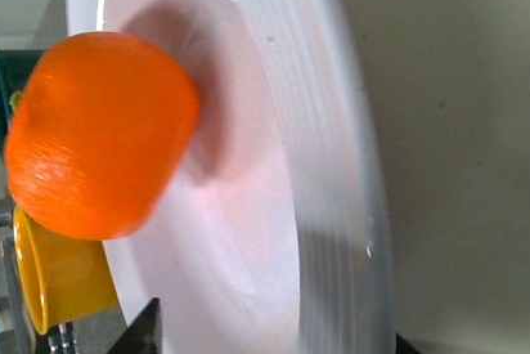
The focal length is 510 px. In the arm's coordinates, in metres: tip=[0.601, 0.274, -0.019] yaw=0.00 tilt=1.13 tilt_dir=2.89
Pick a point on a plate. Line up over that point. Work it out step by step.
Plate: at (264, 252)
Going straight down, the gripper lands at: (425, 264)
Error right in the image ≈ -0.058 m
Error up in the image ≈ -0.019 m (measured in the arm's xy plane; from this camera angle, the point appears above the landing spot)
Image right, in the arm's axes = (cos(yaw), sin(yaw)) = (cos(0.00), sin(0.00)) = (1.000, 0.000)
Image up, in the arm's axes = (-sin(yaw), cos(yaw)) = (0.000, 1.000)
Move = error right * image right + error up * image up = -0.058 * (1.000, 0.000) + (-0.019) * (0.000, 1.000) = (-0.058, -0.019) m
Goal = tip + move = (0.601, 0.274) + (-0.058, -0.019) = (0.543, 0.255) m
Distance to move = sqrt((-0.058)^2 + (-0.019)^2) = 0.061 m
Lined up to begin with (within 0.02 m)? 0.061 >= 0.02, so no
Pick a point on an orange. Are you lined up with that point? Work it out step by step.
Orange: at (103, 121)
Going straight down, the gripper lands at: (425, 264)
Error right in the image ≈ -0.076 m
Error up in the image ≈ 0.025 m
Image right, in the arm's axes = (cos(yaw), sin(yaw)) = (cos(0.00), sin(0.00)) = (1.000, 0.000)
Image up, in the arm's axes = (-sin(yaw), cos(yaw)) = (0.000, 1.000)
Move = error right * image right + error up * image up = -0.076 * (1.000, 0.000) + 0.025 * (0.000, 1.000) = (-0.076, 0.025) m
Goal = tip + move = (0.601, 0.274) + (-0.076, 0.025) = (0.525, 0.299) m
Distance to move = sqrt((-0.076)^2 + 0.025^2) = 0.080 m
Lined up (within 0.02 m)? 0.080 >= 0.02, so no
